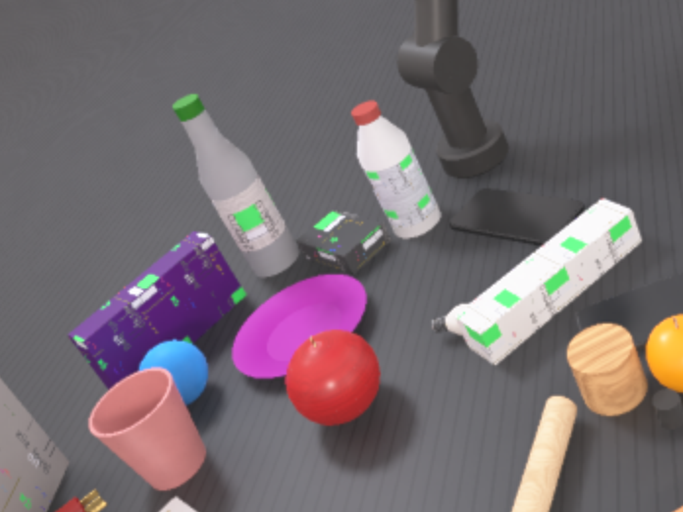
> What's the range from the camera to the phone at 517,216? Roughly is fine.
about 0.96 m
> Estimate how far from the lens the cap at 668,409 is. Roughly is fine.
about 0.66 m
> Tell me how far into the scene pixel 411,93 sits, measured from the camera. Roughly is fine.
about 1.36 m
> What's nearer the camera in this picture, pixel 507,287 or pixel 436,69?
pixel 507,287
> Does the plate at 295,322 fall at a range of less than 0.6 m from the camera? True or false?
false
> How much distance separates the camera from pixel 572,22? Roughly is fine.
about 1.32 m
